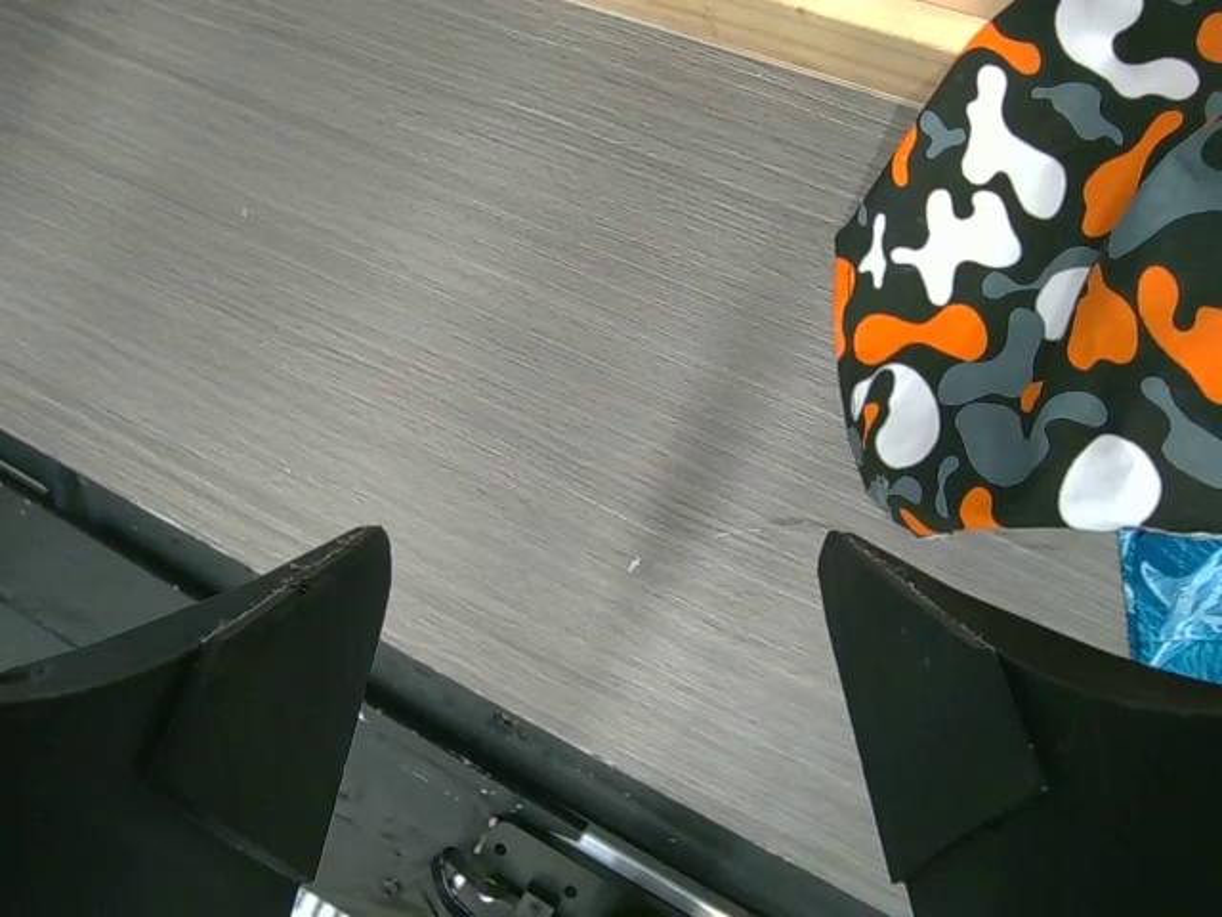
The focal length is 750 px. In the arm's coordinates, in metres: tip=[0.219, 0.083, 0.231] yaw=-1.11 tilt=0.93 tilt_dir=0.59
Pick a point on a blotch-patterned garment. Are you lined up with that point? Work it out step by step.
Blotch-patterned garment: pixel (1032, 344)
Where the gripper would land, going straight down: (684, 515)
Offset right in the picture ≈ 0.141 m
Offset up in the picture ≈ 0.071 m
Picture right, in the arm's axes = (cos(yaw), sin(yaw)) = (cos(-1.11), sin(-1.11)) = (0.445, -0.896)
Picture up, in the arm's axes = (-sin(yaw), cos(yaw)) = (0.896, 0.445)
Move = offset right · picture right + offset up · picture up = 0.141 · (0.445, -0.896) + 0.071 · (0.896, 0.445) = (0.126, -0.095) m
New position = tip + move = (0.219, 0.083) + (0.126, -0.095) = (0.345, -0.012) m
Length of the move = √(0.126² + (-0.095)²) = 0.158 m
Lined up (within 0.02 m)? 0.158 ≥ 0.02, so no
